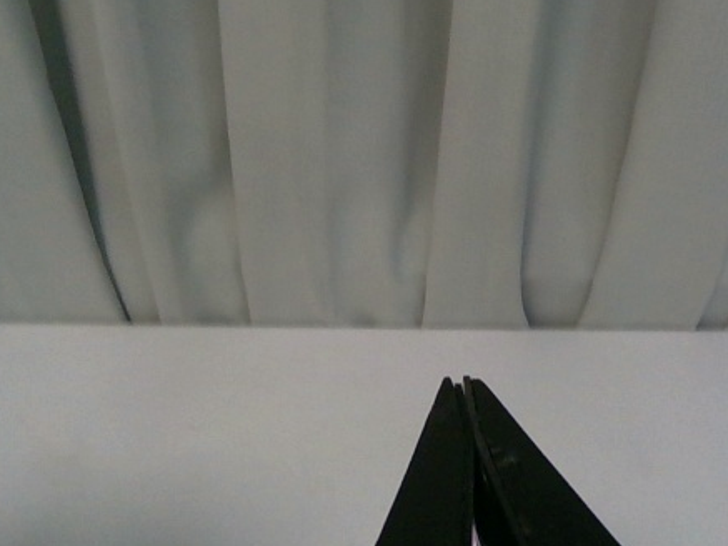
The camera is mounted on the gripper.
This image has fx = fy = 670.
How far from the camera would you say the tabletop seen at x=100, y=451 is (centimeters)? Roughly 45.9 centimeters from the viewpoint.
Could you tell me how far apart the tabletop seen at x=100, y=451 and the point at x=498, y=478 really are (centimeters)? Around 43.9 centimeters, point to point.
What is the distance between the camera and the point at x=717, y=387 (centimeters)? 49.0 centimeters, roughly.
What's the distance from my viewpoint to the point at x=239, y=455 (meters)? Roughly 0.453 meters from the viewpoint.
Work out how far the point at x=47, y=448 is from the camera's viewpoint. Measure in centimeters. Its depth is about 46.2 centimeters.
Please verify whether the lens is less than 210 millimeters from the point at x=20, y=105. Nope.
